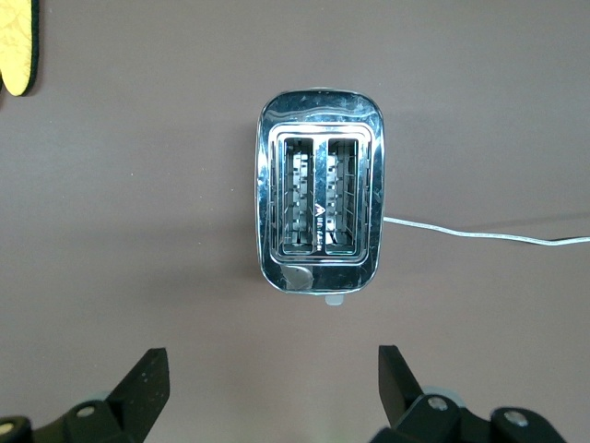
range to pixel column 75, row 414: 4.0 inches.
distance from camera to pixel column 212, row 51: 22.8 inches.
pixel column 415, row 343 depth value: 25.4 inches.
